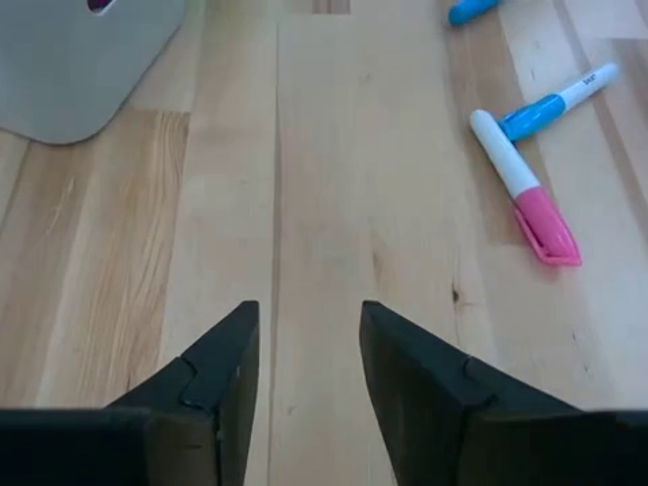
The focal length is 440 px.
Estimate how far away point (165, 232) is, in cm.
19.4
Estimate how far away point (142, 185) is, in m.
0.204
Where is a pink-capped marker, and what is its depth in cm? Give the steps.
Location: (537, 216)
Edge pixels: (476, 111), (566, 265)
Span in the image = sqrt((566 - 476)**2 + (265 - 111)**2) = 178 px
Actual span ~ 8.4 cm
Depth = focal length * actual span / span in the image = 440 * 8.4 / 178 = 20.8 cm
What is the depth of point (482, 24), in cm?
25.7
